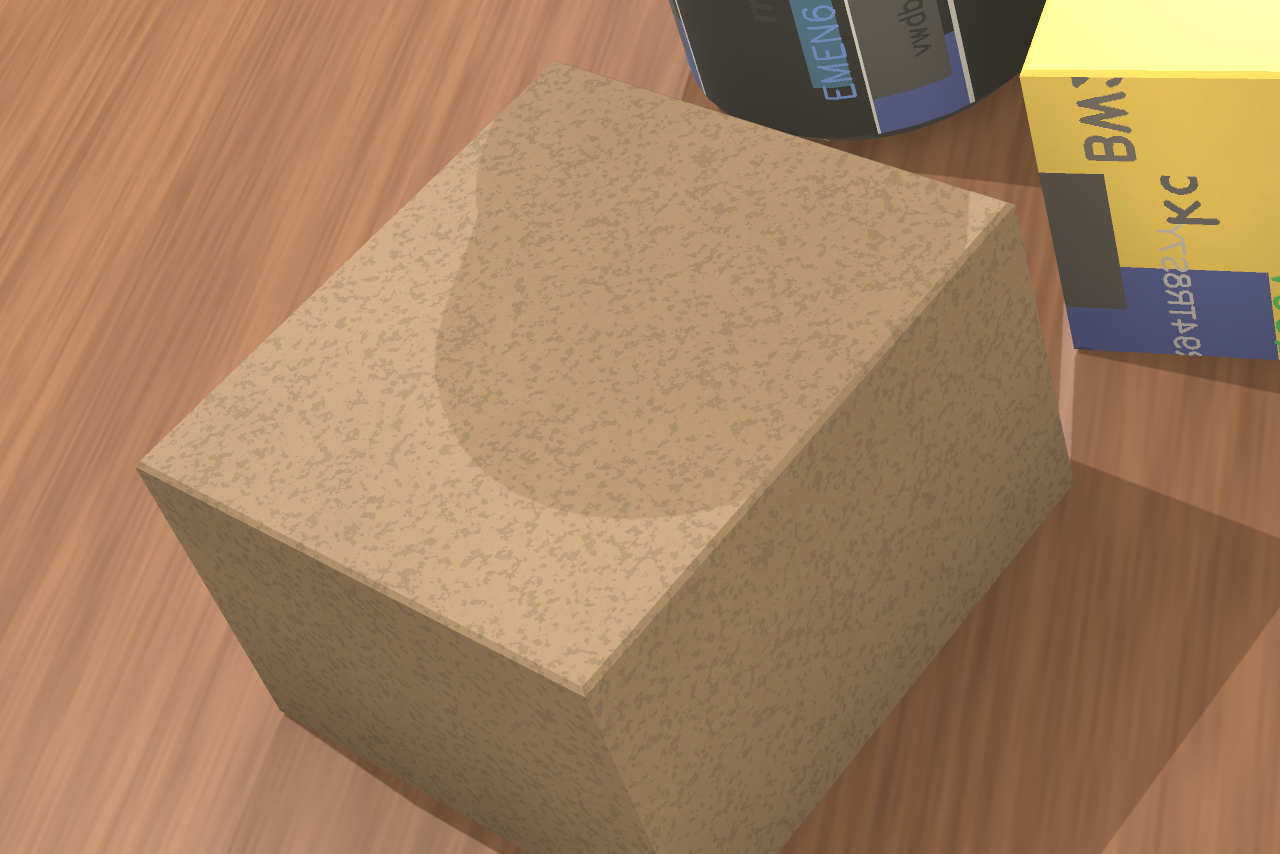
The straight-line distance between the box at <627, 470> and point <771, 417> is 0.8in.
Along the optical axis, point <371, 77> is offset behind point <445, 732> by 6.6in.
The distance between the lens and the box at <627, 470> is 13.8in.
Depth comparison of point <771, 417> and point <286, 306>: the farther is point <286, 306>.
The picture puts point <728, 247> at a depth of 14.8in.
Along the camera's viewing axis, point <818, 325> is 14.1in out.
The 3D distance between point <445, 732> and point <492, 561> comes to 1.5in.
